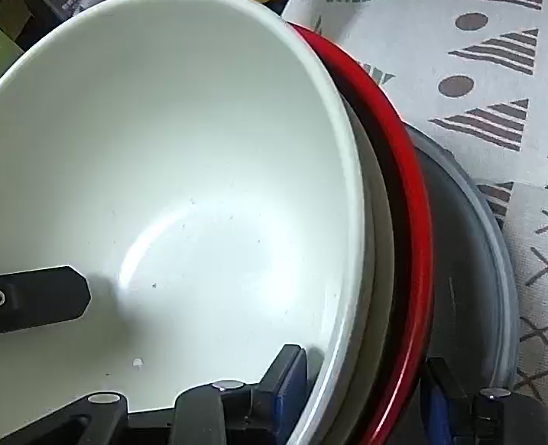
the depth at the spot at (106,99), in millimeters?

About 178 mm.

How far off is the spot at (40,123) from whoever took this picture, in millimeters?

About 178 mm.

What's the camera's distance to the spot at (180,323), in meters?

About 0.186 m.

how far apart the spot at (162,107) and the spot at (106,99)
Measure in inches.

About 0.8 in.

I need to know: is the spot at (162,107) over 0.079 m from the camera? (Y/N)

Y.

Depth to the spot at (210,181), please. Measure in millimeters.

About 188 mm.

